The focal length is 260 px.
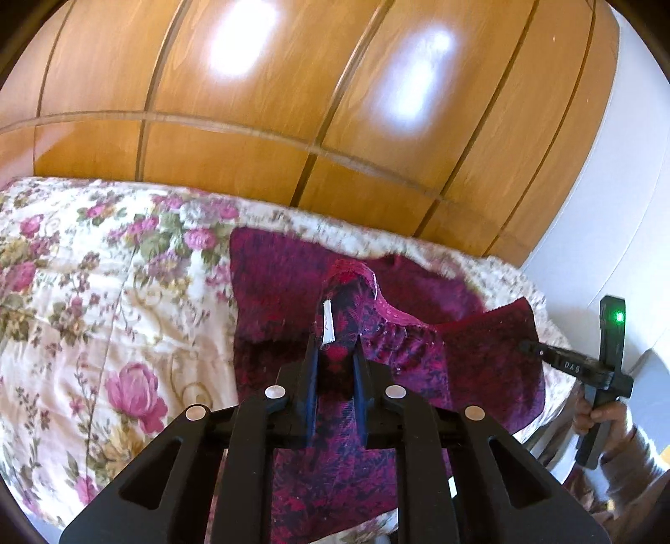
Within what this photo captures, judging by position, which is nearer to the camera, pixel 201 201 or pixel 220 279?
pixel 220 279

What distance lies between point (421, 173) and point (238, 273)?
0.556m

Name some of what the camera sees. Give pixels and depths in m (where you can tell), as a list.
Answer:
- dark red-and-navy patterned fabric garment (419,360)
- small white sewn-in label (328,324): 0.115 m

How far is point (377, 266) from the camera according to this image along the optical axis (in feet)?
1.258

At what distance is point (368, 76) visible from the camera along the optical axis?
0.416 m

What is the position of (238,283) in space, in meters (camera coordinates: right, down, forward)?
(-0.100, 0.004, 0.254)

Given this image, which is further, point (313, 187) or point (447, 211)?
point (447, 211)

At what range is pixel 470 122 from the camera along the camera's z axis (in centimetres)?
52.4

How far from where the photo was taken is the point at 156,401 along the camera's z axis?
0.528 ft

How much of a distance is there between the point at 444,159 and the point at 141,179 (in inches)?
29.85

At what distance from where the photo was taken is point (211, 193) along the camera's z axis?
1.514ft

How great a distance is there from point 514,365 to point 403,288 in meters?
0.187

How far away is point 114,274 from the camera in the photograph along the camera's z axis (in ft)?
0.752

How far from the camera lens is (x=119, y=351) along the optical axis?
0.569 feet

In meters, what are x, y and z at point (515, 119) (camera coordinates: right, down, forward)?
(0.555, -0.494, 0.525)

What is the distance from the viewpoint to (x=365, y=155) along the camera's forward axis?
0.548 meters

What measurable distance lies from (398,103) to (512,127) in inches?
16.49

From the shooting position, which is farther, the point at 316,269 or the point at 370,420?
the point at 316,269
